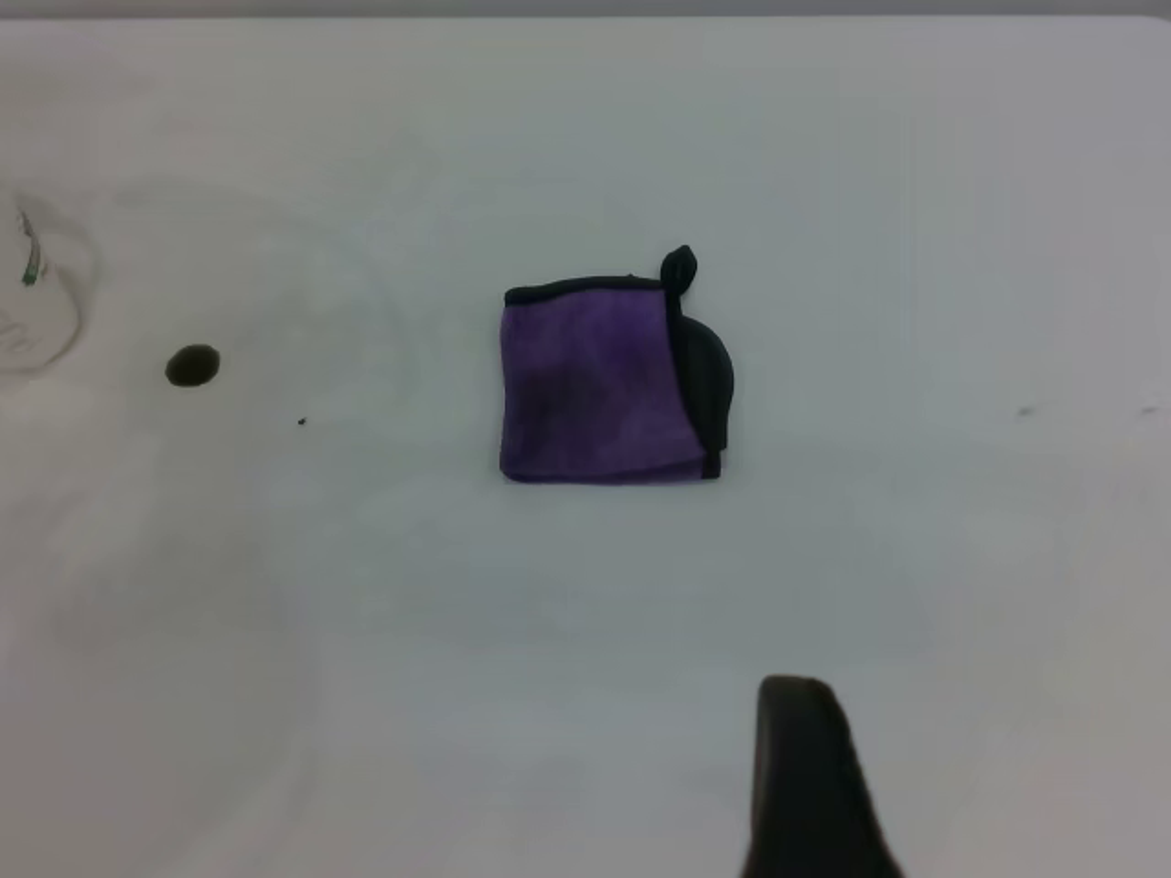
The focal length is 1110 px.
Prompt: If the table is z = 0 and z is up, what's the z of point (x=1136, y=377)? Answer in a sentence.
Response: Its height is 0.0 centimeters.

